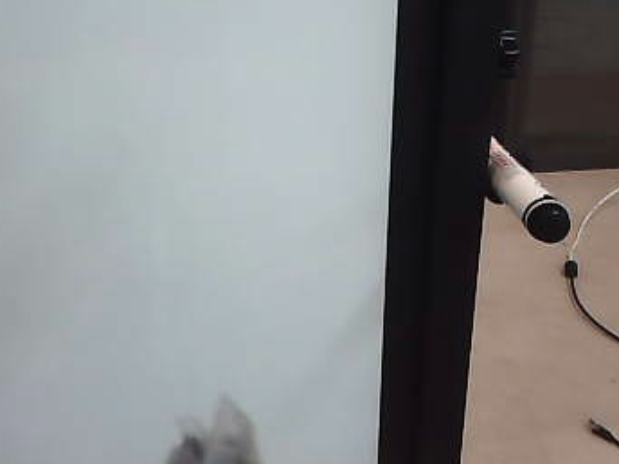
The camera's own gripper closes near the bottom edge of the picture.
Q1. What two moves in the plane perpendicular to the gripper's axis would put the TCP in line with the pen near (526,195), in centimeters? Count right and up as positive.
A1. (9.2, -9.2)

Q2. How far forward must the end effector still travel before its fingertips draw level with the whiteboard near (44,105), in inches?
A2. 8.1

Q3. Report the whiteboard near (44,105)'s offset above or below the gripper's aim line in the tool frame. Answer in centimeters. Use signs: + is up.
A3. -7.0

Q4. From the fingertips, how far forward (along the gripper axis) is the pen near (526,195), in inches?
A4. 7.2

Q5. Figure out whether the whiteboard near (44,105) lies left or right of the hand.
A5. left

